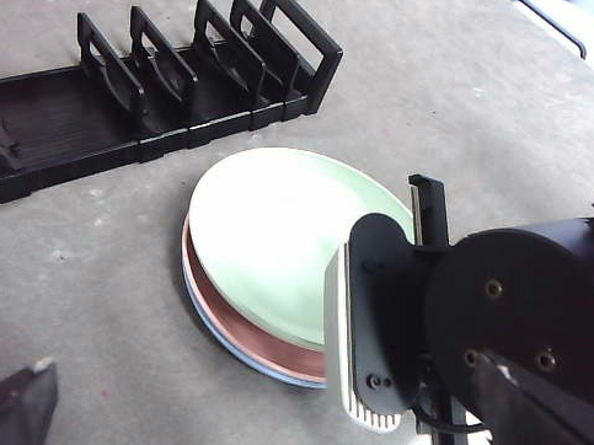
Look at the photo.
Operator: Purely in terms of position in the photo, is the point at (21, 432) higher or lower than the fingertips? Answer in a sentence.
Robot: In the photo, the point at (21, 432) appears lower than the fingertips.
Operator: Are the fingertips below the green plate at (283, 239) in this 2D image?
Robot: Yes.
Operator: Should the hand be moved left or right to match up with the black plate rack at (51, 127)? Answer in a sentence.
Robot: In the photo, the black plate rack at (51, 127) is found to the left of the gripper.
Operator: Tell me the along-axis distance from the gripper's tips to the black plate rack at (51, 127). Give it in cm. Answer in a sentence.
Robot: Counting only the direction the gripper points, the black plate rack at (51, 127) is ahead of the jaw tips by 38.0 cm.
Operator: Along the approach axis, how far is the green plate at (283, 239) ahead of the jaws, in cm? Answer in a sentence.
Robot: Ignoring sideways offset, the green plate at (283, 239) is ahead of the fingertips along the gripper's axis by 31.6 cm.
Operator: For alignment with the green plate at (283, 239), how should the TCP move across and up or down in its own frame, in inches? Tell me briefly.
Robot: Go 0.5 in to the right and 3.4 in down.
